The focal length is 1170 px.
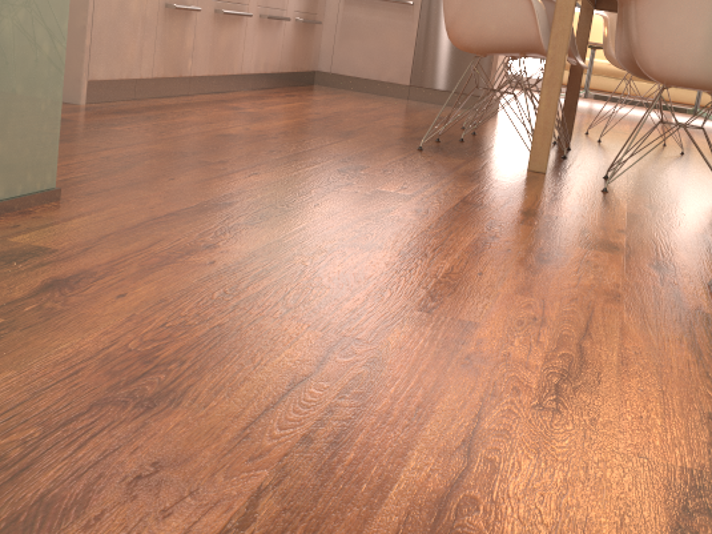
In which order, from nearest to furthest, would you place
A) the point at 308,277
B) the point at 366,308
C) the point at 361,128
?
1. the point at 366,308
2. the point at 308,277
3. the point at 361,128

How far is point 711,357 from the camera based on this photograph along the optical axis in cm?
204

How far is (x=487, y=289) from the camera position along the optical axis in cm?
234

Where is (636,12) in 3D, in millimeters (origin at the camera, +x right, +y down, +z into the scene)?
(1019, -921, 4244)

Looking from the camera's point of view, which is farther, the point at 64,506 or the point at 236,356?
the point at 236,356

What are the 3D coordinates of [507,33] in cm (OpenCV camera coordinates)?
(60, -92, 466)

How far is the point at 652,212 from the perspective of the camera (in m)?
3.90

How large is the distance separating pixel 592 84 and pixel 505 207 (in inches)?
297

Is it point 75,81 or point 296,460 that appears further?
point 75,81

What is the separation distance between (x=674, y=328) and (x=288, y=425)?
1066 mm

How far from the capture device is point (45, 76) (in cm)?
250

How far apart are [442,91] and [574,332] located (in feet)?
19.2

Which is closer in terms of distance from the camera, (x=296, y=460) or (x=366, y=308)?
(x=296, y=460)

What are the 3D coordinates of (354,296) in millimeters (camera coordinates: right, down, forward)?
(-2, 53, 2128)

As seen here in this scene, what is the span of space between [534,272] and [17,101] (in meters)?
1.14

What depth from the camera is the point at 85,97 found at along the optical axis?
4.65 m

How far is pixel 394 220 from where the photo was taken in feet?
9.86

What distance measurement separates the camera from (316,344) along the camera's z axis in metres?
1.79

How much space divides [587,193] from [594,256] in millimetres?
1295

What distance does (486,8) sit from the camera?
4643mm

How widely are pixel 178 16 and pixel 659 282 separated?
11.0 ft

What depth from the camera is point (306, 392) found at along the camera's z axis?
1556 mm

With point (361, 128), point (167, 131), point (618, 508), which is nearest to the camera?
point (618, 508)
